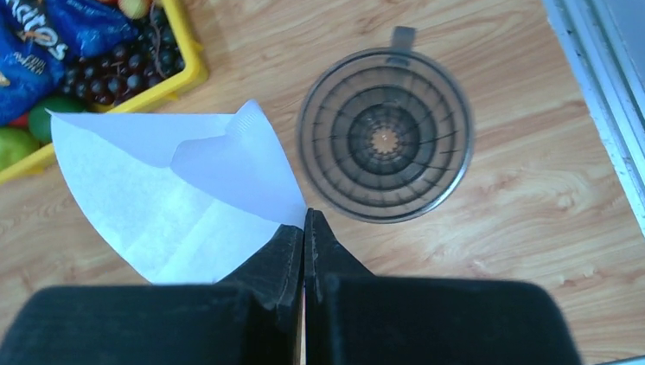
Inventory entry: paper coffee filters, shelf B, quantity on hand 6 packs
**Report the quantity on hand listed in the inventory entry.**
6 packs

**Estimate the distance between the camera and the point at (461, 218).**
Close to 41.6 cm.

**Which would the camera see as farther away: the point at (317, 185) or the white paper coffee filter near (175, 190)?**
The point at (317, 185), I'd say.

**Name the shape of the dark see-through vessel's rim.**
Round

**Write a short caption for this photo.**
Gripper holding white paper above a wooden table

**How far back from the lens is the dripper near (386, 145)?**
About 27.6 cm from the camera.

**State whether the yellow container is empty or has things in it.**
It has things in it

